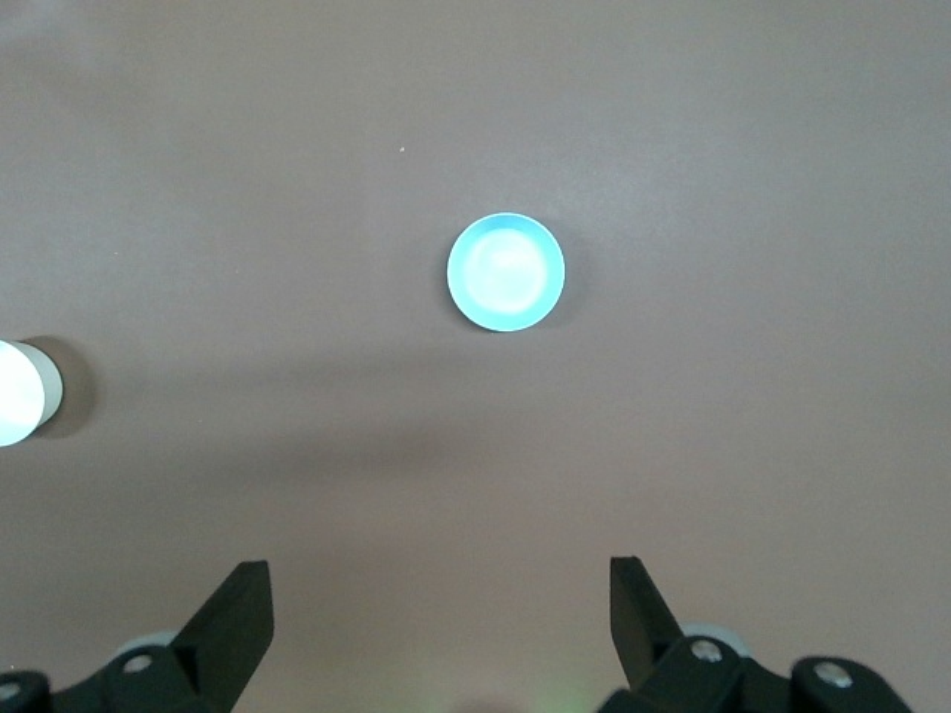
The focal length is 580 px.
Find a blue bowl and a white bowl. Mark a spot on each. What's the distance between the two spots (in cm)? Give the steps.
Blue bowl: at (505, 271), depth ~ 62.8 cm
White bowl: at (18, 392), depth ~ 60.6 cm
Gap in the image plane ~ 53.6 cm
Depth gap = 62.8 - 60.6 = 2.2 cm
Distance = sqrt(gap in the image plane**2 + depth gap**2) = sqrt(53.6**2 + 2.2**2) = 53.6 cm
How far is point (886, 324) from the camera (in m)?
0.633
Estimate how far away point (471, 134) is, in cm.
61.3
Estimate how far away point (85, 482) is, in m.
0.685
